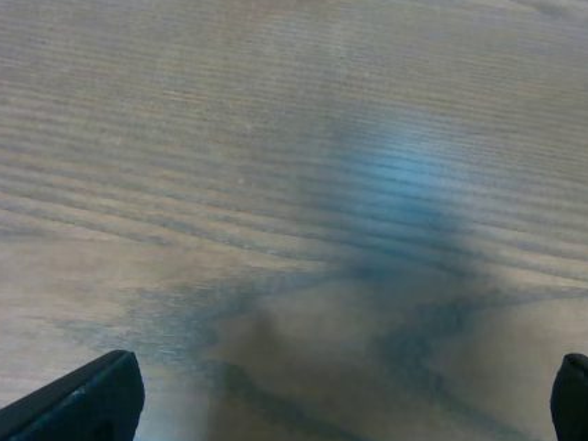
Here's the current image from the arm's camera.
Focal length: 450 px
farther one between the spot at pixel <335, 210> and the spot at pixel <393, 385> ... the spot at pixel <335, 210>
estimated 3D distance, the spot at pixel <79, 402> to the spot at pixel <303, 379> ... 107 mm
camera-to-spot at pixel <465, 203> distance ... 206 mm
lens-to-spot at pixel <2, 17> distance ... 248 mm
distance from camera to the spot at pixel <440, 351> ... 178 mm
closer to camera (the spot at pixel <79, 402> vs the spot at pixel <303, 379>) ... the spot at pixel <79, 402>
